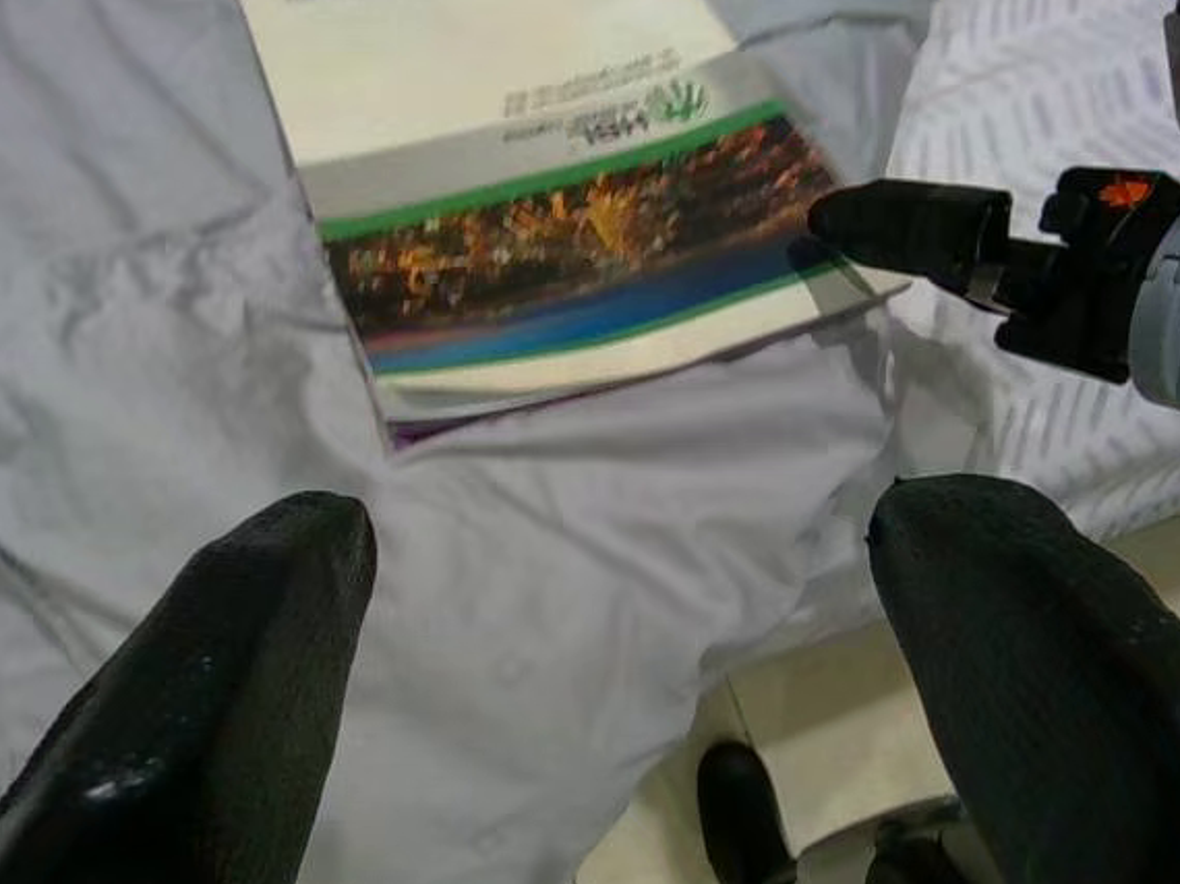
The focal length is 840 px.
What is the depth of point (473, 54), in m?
0.370
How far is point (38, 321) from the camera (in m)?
0.247
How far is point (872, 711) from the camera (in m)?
0.793
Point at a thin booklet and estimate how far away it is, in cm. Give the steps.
Location: (559, 189)
Edges: (313, 211), (760, 66)
Size in the image = sqrt((760 - 313)^2 + (211 - 66)^2) = 470 px
True size: about 20.1 cm
Depth = focal length * true size / size in the image = 840 * 20.1 / 470 = 35.9 cm
